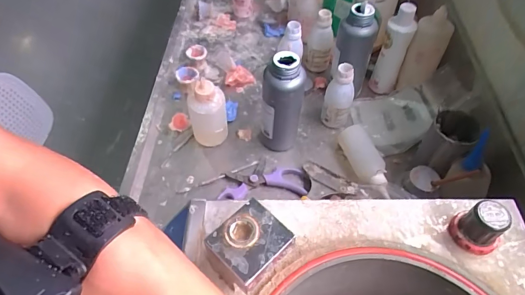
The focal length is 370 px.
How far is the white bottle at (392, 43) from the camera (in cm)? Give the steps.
Edge pixels: (411, 2), (375, 92)
Real span ≈ 18.6 cm
Span in pixels = √((411 - 375)² + (92 - 2)²) = 97 px
Depth = focal length × real span / span in pixels = 370 × 18.6 / 97 = 70.9 cm
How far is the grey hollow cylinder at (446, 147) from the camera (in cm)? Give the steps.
Edge pixels: (467, 113), (433, 169)
Real span ≈ 10.1 cm
Span in pixels = √((467 - 433)² + (169 - 113)²) = 66 px
Depth = focal length × real span / span in pixels = 370 × 10.1 / 66 = 56.6 cm
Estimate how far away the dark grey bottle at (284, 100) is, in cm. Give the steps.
Edge pixels: (286, 50), (277, 151)
Real span ≈ 17.0 cm
Span in pixels = √((286 - 277)² + (151 - 50)²) = 101 px
Depth = focal length × real span / span in pixels = 370 × 17.0 / 101 = 62.3 cm
